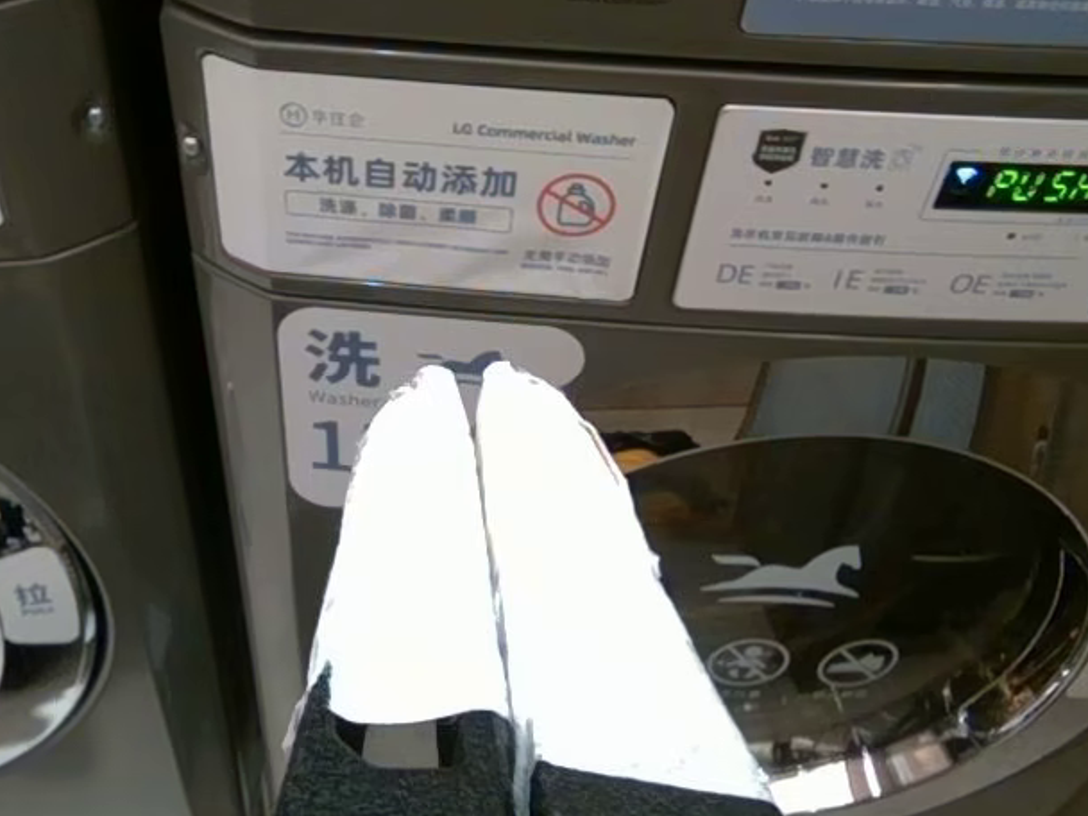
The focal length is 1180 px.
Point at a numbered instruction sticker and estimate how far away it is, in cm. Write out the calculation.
Pixel: (391, 181)
Edges: (213, 161), (653, 203)
Span in pixels = √((653 − 213)² + (203 − 161)²) = 442 px
Real span ≈ 19.0 cm
Depth = focal length × real span ÷ span in pixels = 1180 × 19.0 ÷ 442 = 50.7 cm
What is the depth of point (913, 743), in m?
0.868
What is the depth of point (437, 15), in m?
0.440
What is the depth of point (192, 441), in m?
0.731
